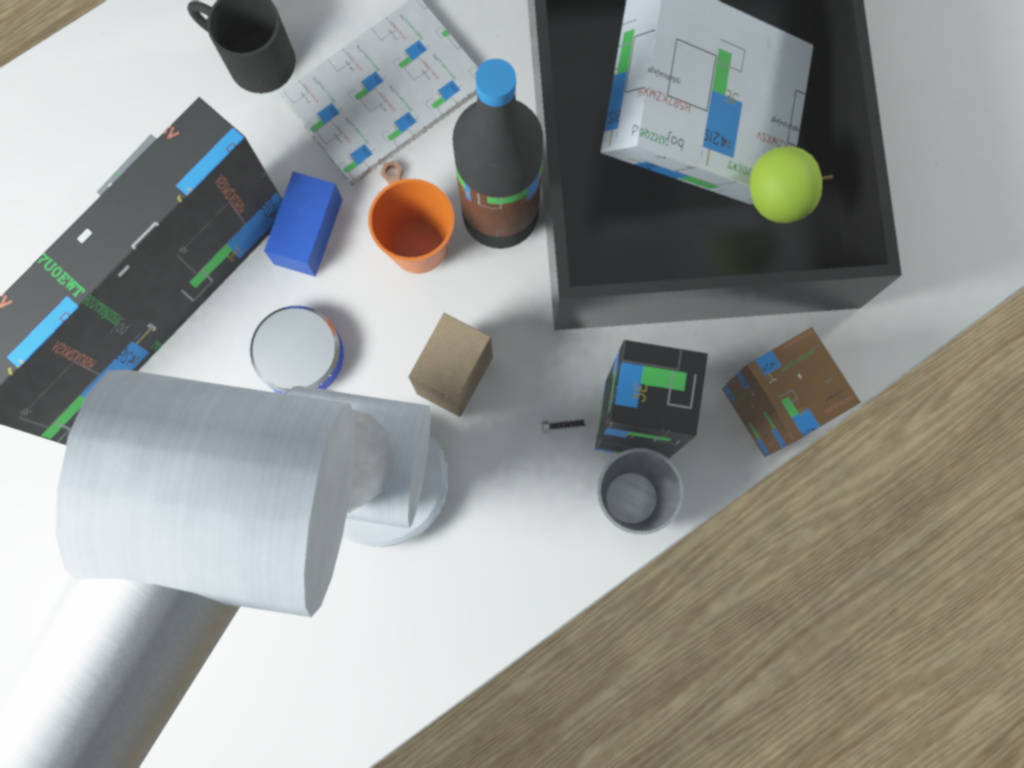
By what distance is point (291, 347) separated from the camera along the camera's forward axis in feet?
3.494

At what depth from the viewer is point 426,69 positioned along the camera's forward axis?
1137mm

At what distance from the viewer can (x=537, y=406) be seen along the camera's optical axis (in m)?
1.090

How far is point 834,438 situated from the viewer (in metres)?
1.947

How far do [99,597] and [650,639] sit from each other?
1491 millimetres

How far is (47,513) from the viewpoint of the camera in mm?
1073

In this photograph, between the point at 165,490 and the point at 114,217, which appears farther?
the point at 114,217

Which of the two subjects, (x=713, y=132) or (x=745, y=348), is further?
(x=745, y=348)

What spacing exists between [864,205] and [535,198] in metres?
0.303

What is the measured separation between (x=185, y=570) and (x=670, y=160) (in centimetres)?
66.1

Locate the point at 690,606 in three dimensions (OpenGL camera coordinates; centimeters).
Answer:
(29.9, -37.2, -189.7)

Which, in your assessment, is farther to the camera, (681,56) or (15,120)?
(15,120)

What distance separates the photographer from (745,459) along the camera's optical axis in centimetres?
108.1

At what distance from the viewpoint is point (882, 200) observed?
1001 mm

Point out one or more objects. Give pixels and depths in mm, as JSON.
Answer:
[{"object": "mug", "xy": [246, 36], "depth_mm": 1154}, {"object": "bottle", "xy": [498, 160], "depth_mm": 914}]

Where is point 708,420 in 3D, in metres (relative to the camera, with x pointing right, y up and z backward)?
(0.188, -0.035, -1.087)

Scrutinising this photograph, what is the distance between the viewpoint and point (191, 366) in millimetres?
1097

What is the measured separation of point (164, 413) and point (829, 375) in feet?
2.129
